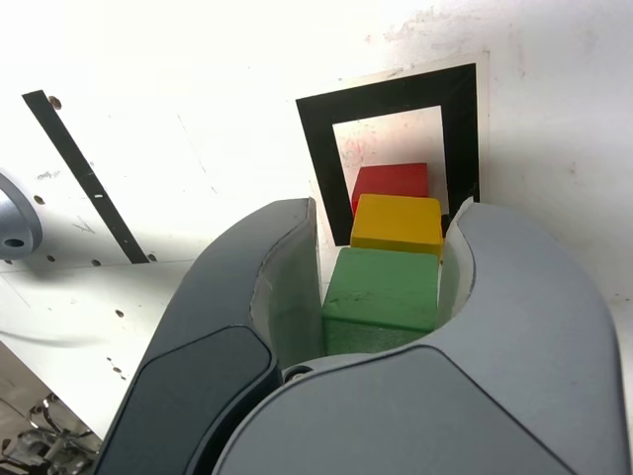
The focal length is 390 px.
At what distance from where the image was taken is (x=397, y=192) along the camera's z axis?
208mm

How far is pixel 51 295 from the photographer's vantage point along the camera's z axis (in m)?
0.40

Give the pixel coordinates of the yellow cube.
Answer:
[398,223]

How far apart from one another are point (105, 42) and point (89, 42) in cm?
1.1

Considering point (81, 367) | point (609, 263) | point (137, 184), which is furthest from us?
point (81, 367)

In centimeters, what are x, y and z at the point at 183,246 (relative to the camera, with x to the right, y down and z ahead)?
(-10.6, 0.7, 31.5)

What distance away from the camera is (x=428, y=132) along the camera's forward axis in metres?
0.22

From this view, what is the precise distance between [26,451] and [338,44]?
315.0 centimetres

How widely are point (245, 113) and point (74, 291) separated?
28.3 centimetres

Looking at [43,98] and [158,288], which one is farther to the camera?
[158,288]

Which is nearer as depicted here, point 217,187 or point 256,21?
point 256,21

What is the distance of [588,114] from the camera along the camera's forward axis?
19.4 cm

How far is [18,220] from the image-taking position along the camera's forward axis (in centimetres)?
32.3

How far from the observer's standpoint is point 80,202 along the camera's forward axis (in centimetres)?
31.1

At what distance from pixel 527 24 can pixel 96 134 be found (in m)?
0.27

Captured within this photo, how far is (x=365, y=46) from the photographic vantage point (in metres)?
0.20

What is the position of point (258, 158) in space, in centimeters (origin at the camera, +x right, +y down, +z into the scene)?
(-3.6, -5.2, 25.2)

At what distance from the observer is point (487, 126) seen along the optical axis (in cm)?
20.9

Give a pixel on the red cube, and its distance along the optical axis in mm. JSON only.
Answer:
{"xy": [391, 180], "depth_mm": 218}

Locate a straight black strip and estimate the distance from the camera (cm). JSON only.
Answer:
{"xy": [84, 178], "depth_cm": 29.5}

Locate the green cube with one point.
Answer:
(381,291)
